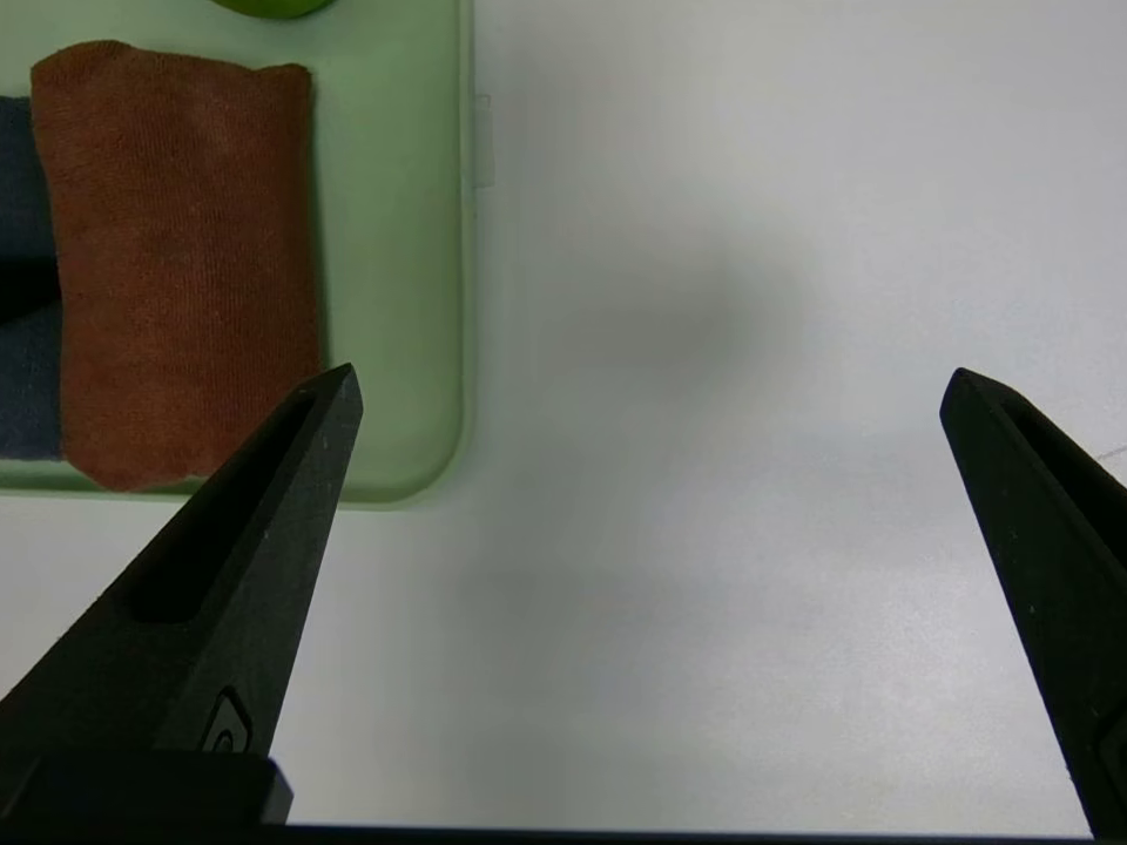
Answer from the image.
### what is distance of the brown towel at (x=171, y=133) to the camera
The brown towel at (x=171, y=133) sits about 229 millimeters away.

